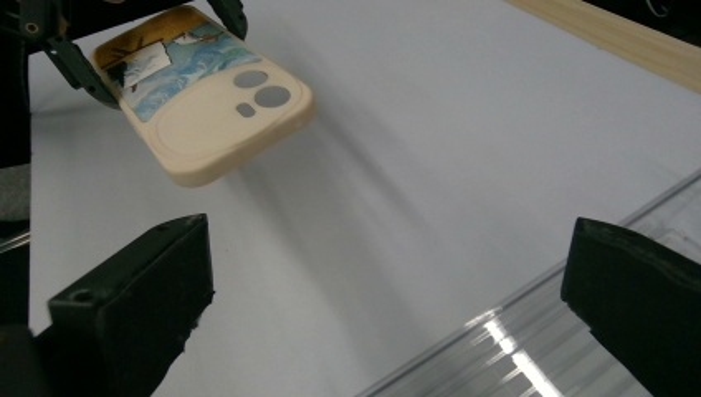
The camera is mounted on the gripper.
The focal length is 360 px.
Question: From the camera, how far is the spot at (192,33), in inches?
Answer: About 9.1 in.

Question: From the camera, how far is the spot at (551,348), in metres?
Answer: About 0.190 m from the camera.

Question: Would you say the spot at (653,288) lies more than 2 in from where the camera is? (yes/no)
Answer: yes

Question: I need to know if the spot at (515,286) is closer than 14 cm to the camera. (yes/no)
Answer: no

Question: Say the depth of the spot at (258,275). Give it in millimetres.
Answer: About 239 mm from the camera.

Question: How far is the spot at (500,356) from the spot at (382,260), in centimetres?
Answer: It comes to 8.5 cm.

